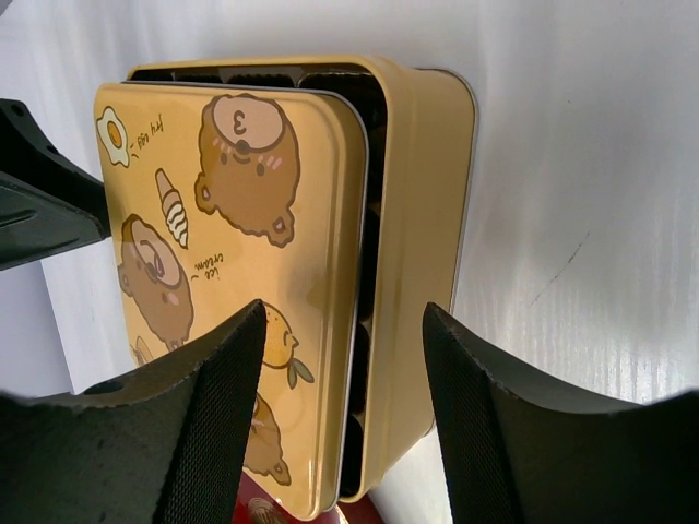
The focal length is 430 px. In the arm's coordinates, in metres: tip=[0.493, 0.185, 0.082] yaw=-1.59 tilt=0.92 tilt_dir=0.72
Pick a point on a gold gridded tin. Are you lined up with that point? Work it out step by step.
Gold gridded tin: pixel (244, 199)
Spot straight below the gripper: (343, 313)
Gap right in the picture: about -0.042 m
Gap up in the picture: about 0.037 m
Picture right, in the arm's axes = (cos(yaw), sin(yaw)) = (cos(-1.59), sin(-1.59)) = (-0.019, -1.000)
Picture up, in the arm's axes = (-sin(yaw), cos(yaw)) = (1.000, -0.019)
Move = gap right * picture right + gap up * picture up = -0.042 * (-0.019, -1.000) + 0.037 * (1.000, -0.019) = (0.038, 0.041) m
Goal = tip + move = (0.493, 0.185) + (0.038, 0.041) = (0.531, 0.226) m
Distance to move = sqrt(0.038^2 + 0.041^2) = 0.056 m
Lined up (within 0.02 m)? 0.056 >= 0.02, so no
